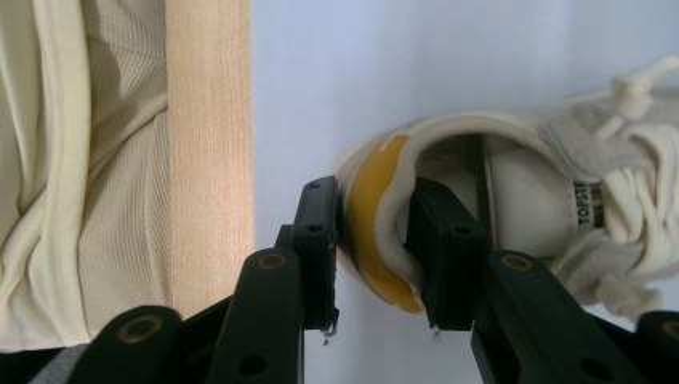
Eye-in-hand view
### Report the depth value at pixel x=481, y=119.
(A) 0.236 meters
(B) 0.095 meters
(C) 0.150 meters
(B)

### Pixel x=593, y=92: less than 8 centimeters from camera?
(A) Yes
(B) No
(B)

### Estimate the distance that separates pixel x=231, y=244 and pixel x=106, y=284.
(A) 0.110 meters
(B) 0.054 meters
(A)

